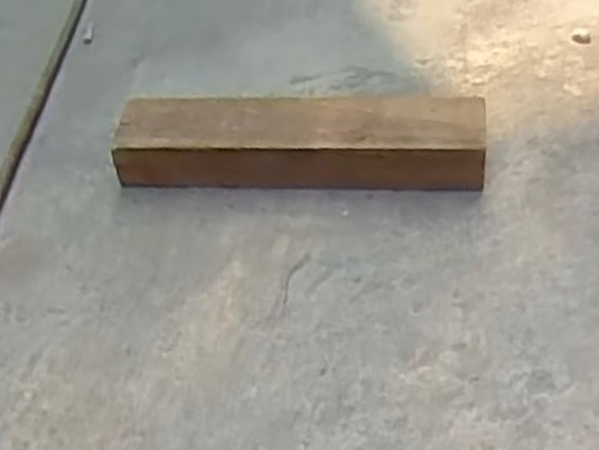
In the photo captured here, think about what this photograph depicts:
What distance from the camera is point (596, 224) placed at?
0.728 m

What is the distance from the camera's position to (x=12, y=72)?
93.9cm

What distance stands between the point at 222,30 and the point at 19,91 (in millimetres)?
230

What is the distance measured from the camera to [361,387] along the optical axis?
638mm

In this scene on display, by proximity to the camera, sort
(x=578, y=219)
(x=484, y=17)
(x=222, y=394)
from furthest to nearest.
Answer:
(x=484, y=17) → (x=578, y=219) → (x=222, y=394)

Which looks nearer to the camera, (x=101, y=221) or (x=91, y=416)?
(x=91, y=416)

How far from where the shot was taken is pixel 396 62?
35.50 inches

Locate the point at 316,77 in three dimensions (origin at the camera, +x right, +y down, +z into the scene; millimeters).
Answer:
(19, -160, 904)

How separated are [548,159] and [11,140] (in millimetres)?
533

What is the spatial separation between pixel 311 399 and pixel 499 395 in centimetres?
14.3

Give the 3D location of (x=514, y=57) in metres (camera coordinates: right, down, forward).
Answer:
(0.233, -0.181, 0.892)

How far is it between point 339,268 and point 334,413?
0.143 meters

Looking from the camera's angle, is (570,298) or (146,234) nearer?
(570,298)

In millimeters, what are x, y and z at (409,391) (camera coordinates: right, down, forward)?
(85, 128, 630)

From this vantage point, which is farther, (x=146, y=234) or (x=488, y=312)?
(x=146, y=234)

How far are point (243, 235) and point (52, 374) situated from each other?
202 mm

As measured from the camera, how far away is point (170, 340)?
2.251 feet

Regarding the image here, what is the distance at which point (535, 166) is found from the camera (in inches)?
30.95

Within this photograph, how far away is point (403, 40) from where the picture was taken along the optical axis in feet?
3.049

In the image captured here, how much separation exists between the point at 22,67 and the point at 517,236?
577 millimetres

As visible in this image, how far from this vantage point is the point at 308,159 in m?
0.758

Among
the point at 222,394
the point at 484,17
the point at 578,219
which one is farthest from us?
the point at 484,17

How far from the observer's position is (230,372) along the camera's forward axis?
0.659 m
